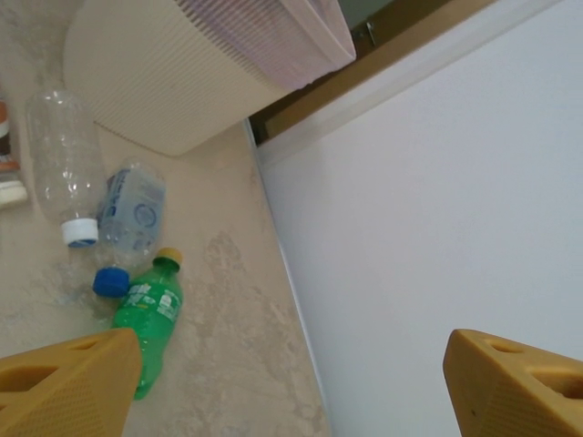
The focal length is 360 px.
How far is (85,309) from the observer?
1.175 feet

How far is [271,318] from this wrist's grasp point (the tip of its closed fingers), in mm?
522

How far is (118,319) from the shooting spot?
348 millimetres

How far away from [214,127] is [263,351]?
34.2 cm

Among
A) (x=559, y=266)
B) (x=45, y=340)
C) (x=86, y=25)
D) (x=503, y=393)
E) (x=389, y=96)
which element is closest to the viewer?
(x=503, y=393)

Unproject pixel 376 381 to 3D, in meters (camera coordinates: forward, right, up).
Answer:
(0.663, 0.162, -0.306)

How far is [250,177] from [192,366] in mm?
389

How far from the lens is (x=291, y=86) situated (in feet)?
1.479

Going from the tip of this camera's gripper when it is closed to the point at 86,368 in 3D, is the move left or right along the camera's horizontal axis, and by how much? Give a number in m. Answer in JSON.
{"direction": "left", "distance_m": 0.042}

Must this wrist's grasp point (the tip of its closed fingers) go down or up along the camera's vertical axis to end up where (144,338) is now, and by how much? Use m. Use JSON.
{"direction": "down", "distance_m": 0.082}

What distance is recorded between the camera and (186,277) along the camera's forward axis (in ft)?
1.584

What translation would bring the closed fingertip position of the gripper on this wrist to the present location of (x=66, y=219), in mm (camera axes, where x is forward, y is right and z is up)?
(250, -215, 31)

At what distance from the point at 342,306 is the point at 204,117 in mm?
454

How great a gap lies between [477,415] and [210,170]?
0.584 m

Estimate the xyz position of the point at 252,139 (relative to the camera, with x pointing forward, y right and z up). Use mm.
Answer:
(800, -81, 171)

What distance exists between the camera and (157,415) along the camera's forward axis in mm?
374

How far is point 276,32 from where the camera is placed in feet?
1.179

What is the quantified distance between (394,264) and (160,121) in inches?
18.63

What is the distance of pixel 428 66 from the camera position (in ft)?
2.261

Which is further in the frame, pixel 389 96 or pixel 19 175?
pixel 389 96

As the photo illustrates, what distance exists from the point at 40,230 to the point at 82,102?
0.144 m

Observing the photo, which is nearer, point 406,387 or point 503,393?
point 503,393

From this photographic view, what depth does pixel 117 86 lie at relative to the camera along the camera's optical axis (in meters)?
0.415

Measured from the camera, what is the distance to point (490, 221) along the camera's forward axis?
23.49 inches

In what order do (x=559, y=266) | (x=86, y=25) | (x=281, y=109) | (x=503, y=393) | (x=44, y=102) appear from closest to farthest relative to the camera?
(x=503, y=393)
(x=44, y=102)
(x=86, y=25)
(x=559, y=266)
(x=281, y=109)

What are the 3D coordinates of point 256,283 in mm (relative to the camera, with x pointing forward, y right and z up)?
(601, -55, -112)

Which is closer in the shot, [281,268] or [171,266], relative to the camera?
[171,266]
